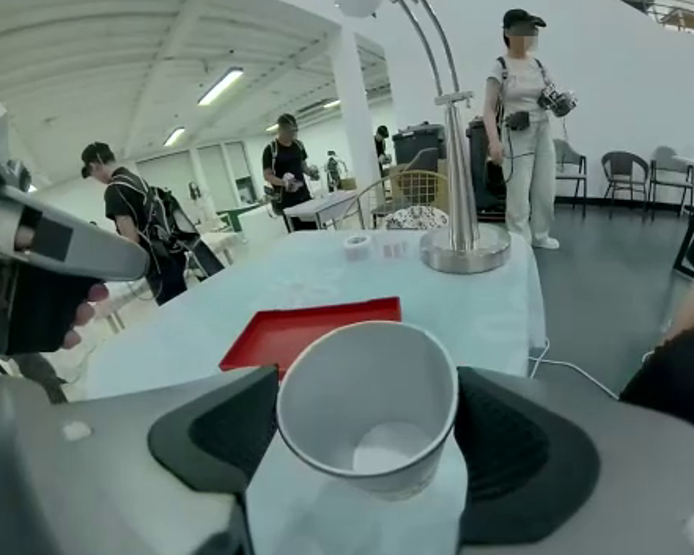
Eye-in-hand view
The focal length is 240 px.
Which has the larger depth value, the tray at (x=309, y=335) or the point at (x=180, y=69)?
point at (x=180, y=69)
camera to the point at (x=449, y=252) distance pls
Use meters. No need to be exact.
0.34
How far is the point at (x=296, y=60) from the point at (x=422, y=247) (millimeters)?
3908
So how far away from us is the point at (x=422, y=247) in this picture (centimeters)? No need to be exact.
37
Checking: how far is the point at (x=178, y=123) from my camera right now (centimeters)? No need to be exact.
364
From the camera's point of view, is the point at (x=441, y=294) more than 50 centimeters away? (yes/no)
no
